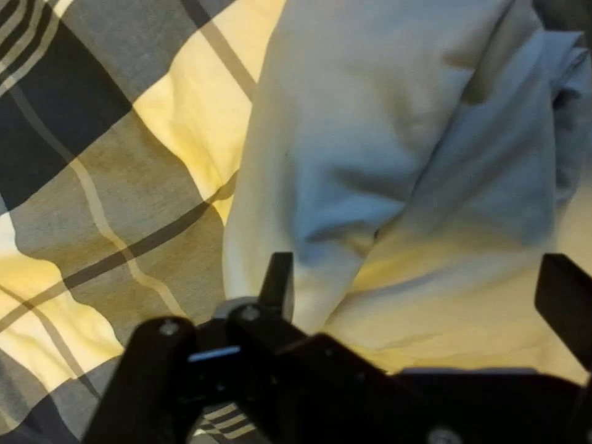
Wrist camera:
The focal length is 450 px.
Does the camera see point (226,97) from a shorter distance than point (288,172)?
no
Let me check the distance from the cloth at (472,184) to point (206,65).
approx. 16.5cm
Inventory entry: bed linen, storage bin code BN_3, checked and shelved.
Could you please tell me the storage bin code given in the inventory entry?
BN_3
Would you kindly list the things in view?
Checked fabric, plain crumpled cloth, black gripper
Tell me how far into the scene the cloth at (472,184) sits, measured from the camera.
approx. 18.3cm
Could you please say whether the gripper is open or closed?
It is open.
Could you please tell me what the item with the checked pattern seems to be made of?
It seems to be made of woven fabric.
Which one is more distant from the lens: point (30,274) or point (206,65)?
point (30,274)
